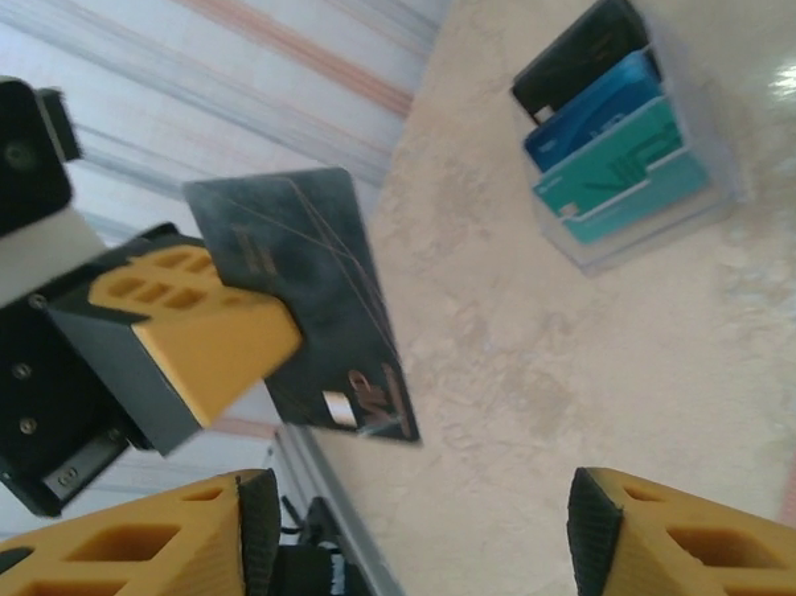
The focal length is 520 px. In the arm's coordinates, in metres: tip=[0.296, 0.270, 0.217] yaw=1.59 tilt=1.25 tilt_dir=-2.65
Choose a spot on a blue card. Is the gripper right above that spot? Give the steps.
Blue card: at (630, 83)
Going straight down, the gripper lands: right of the picture
Gap right in the picture ≈ -0.004 m
Gap up in the picture ≈ 0.234 m
Picture right, in the arm's axes = (cos(yaw), sin(yaw)) = (cos(1.59), sin(1.59)) = (-0.019, 1.000)
Picture up, in the arm's axes = (-sin(yaw), cos(yaw)) = (-1.000, -0.019)
Move = gap right · picture right + gap up · picture up = -0.004 · (-0.019, 1.000) + 0.234 · (-1.000, -0.019) = (-0.234, -0.008) m
New position = tip + move = (0.296, 0.270) + (-0.234, -0.008) = (0.062, 0.262) m
Length of the move = √((-0.234)² + (-0.008)²) = 0.234 m
Lined up (within 0.02 m)? 0.234 ≥ 0.02, so no
